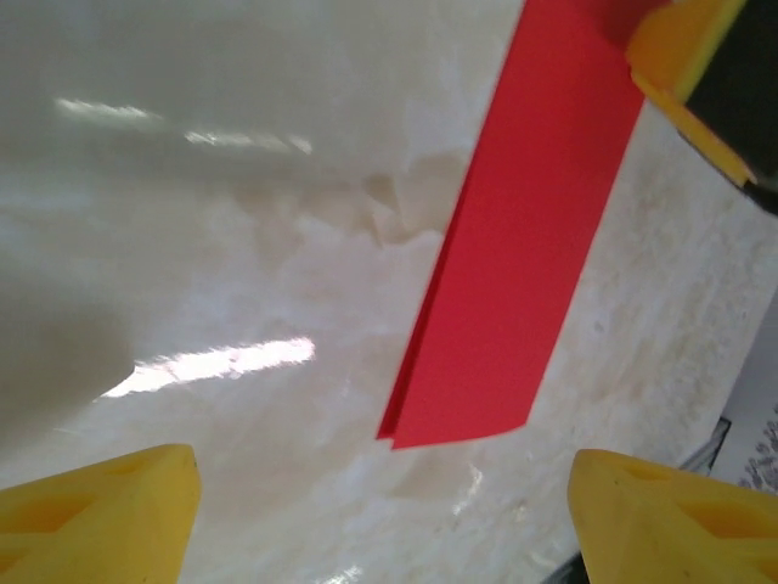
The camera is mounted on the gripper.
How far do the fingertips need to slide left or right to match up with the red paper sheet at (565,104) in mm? 65 millimetres to the right
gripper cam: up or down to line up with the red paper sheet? up
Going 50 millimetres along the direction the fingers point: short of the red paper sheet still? yes
